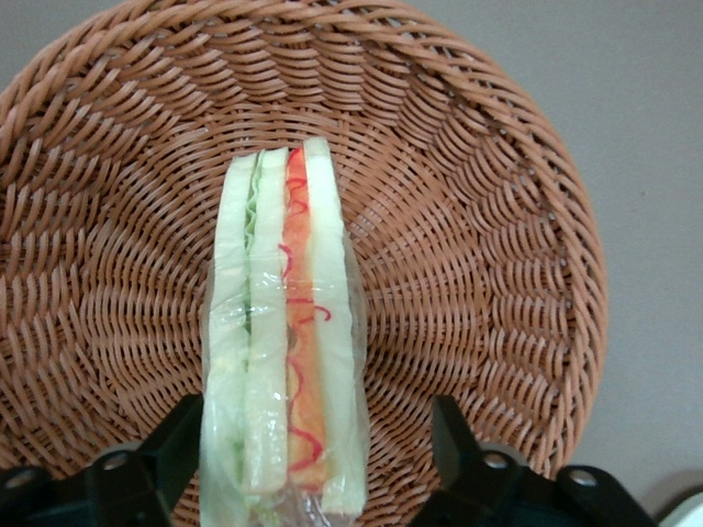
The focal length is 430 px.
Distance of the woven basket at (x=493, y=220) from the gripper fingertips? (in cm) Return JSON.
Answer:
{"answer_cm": 12.0}
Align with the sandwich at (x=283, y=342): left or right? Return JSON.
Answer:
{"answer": "left"}
